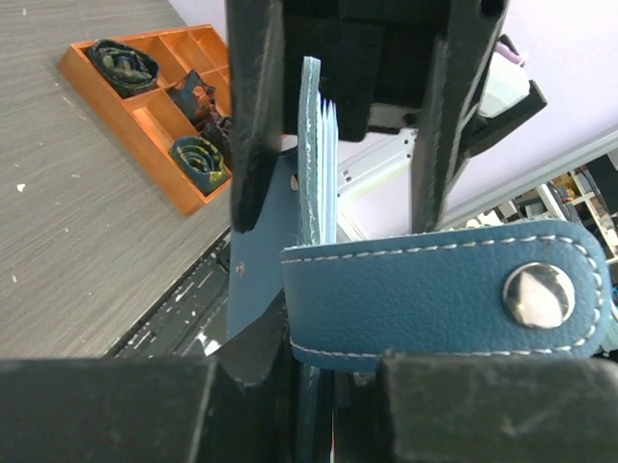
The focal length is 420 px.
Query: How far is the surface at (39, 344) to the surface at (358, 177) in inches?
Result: About 16 inches
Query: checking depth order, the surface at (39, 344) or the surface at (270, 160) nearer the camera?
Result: The surface at (270, 160)
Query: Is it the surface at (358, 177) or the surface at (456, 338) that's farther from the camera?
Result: The surface at (358, 177)
